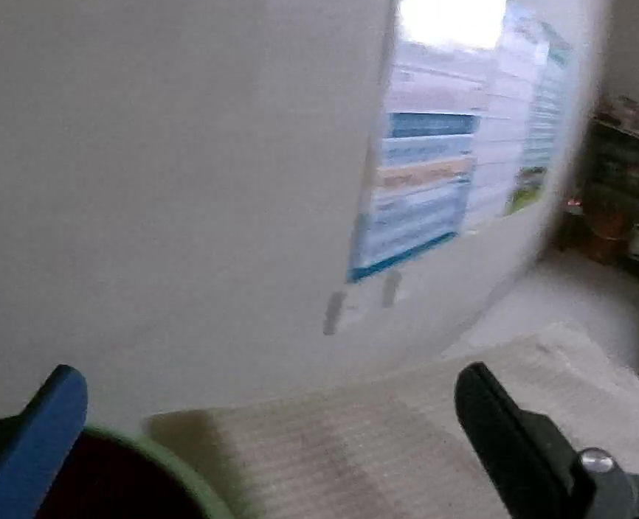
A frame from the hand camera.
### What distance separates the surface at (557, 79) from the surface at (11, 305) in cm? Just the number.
155.7

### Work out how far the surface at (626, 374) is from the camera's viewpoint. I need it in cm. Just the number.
52.1

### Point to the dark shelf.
(623, 189)

